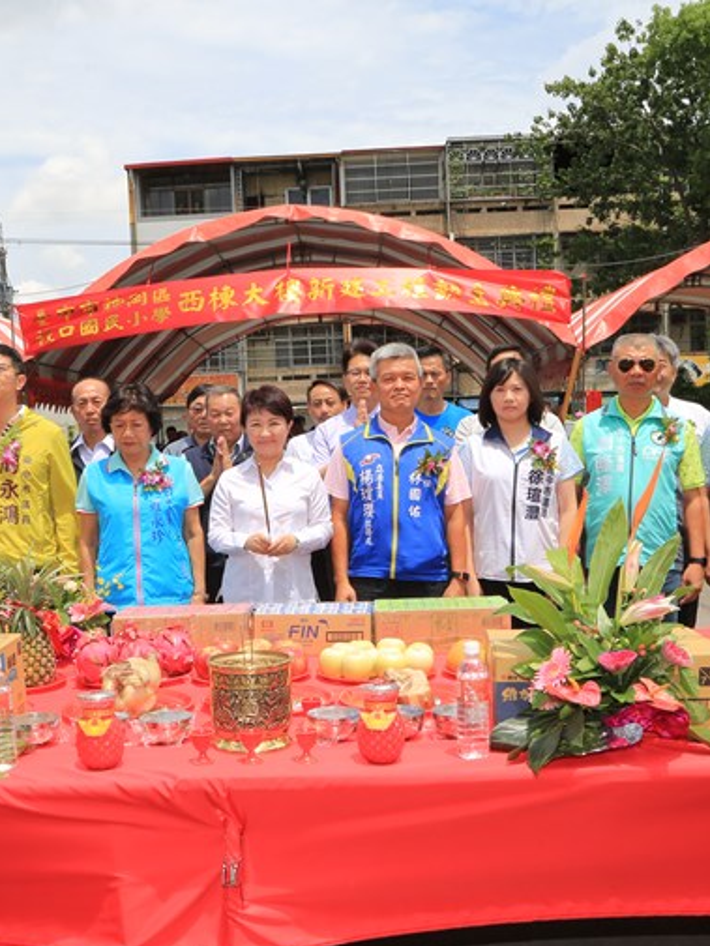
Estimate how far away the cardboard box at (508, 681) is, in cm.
211.9
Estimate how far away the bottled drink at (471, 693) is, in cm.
213.1
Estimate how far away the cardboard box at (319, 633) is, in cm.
276.0
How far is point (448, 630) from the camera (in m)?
2.73
